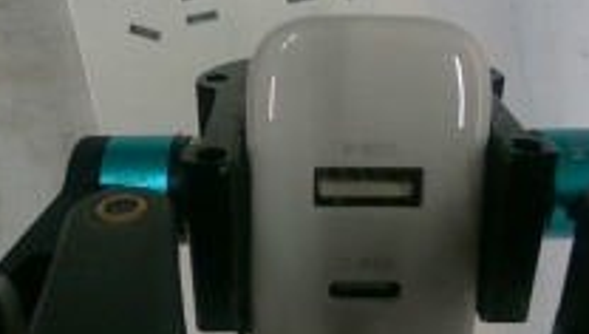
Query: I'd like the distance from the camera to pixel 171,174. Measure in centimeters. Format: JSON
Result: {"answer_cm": 9.2}
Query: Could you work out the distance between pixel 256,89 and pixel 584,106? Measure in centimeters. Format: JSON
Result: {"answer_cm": 13.7}
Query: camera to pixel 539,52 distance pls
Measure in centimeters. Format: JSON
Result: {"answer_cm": 18.7}
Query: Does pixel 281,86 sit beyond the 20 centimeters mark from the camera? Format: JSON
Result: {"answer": false}
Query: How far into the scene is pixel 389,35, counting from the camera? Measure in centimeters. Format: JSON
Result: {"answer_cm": 8.9}
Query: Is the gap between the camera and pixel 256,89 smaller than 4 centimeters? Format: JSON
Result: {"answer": false}
